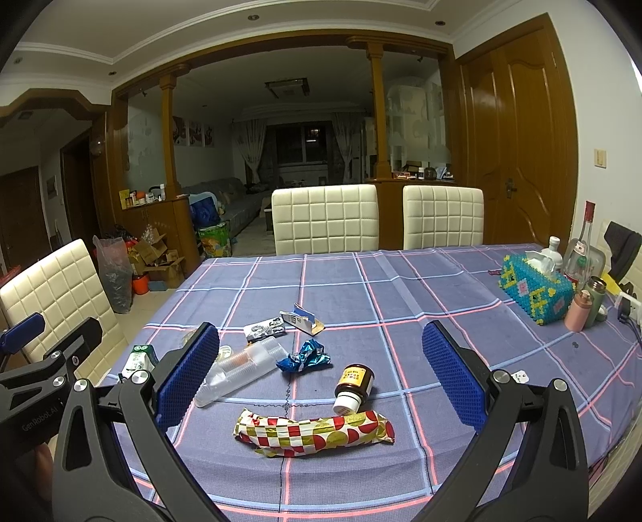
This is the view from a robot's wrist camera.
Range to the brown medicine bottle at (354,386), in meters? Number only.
0.274

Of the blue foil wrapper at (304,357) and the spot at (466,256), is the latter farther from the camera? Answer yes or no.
Yes

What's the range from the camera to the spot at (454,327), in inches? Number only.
16.3

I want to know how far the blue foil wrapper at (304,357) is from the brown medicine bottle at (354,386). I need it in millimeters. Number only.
100

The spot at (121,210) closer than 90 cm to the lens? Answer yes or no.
No

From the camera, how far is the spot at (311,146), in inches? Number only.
191.2

